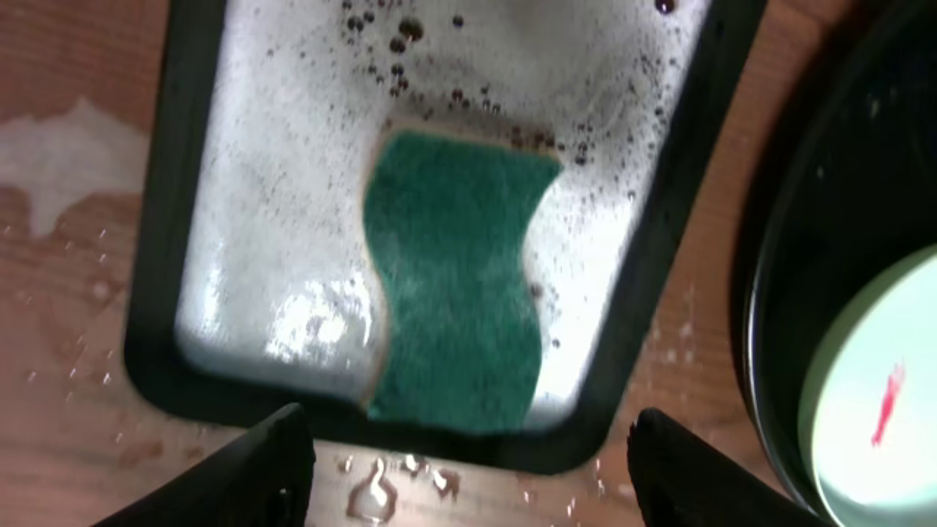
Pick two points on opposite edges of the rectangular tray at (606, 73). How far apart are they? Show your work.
Physical span ≈ 20.4 cm
Edges: (150, 167), (678, 240)
Span in pixels = sqrt((678 - 150)^2 + (240 - 167)^2) = 533 px
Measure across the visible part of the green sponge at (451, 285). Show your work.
Physical span ≈ 11.3 cm
Edges: (438, 426), (466, 142)
Span in pixels = sqrt((466 - 438)^2 + (426 - 142)^2) = 285 px
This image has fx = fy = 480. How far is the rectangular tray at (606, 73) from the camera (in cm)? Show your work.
Distance = focal length * physical span / span in pixels = 480 * 20.4 / 533 = 18.4 cm
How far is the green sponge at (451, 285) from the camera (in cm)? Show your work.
Distance = focal length * physical span / span in pixels = 480 * 11.3 / 285 = 19.0 cm
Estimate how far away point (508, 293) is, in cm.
19.1
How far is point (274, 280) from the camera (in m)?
0.191
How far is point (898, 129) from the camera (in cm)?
22.0
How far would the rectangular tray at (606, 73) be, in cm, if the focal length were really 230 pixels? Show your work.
Distance = focal length * physical span / span in pixels = 230 * 20.4 / 533 = 8.8 cm
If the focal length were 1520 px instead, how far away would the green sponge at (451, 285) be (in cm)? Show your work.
Distance = focal length * physical span / span in pixels = 1520 * 11.3 / 285 = 60.3 cm
